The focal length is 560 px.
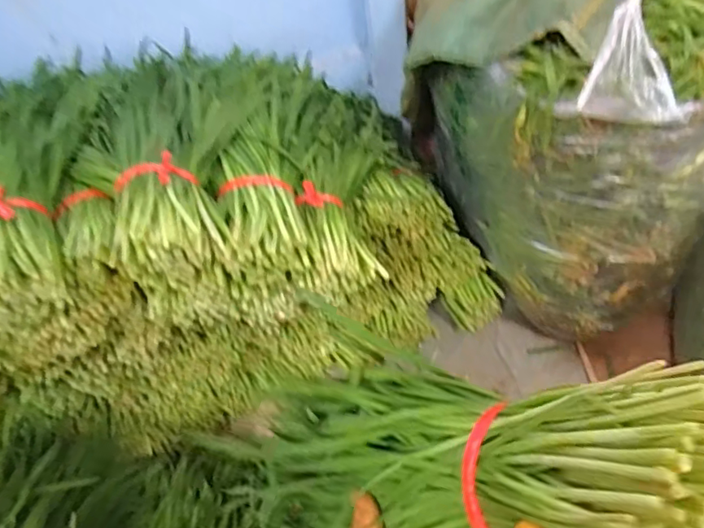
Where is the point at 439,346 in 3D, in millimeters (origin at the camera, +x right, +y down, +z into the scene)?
(151, 145, 945)

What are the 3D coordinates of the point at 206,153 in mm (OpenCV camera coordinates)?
(-170, -127, 687)

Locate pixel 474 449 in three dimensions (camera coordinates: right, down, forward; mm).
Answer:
(70, 106, 306)

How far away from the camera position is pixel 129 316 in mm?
665

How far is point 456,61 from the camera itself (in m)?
0.715

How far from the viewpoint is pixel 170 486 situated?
0.735 m

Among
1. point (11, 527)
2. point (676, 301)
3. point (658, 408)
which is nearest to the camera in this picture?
point (658, 408)

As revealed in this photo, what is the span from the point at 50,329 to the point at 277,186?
0.291 meters

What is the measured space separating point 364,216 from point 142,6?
44.7 cm

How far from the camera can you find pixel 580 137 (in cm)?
64.4

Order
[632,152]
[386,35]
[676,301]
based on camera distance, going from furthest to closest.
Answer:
[386,35]
[676,301]
[632,152]

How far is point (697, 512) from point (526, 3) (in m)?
0.642

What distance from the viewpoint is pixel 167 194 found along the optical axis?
59.5 centimetres

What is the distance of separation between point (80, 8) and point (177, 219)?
455 millimetres

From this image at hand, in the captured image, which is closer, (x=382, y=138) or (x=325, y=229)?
(x=325, y=229)

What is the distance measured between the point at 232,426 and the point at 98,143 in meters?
0.476

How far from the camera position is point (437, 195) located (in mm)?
840

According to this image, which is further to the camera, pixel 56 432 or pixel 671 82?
pixel 56 432

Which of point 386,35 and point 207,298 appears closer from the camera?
point 207,298

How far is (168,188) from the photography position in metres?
0.601

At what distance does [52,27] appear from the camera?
83.3 cm

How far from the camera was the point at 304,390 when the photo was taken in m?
0.496

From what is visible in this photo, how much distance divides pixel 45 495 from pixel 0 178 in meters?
0.342
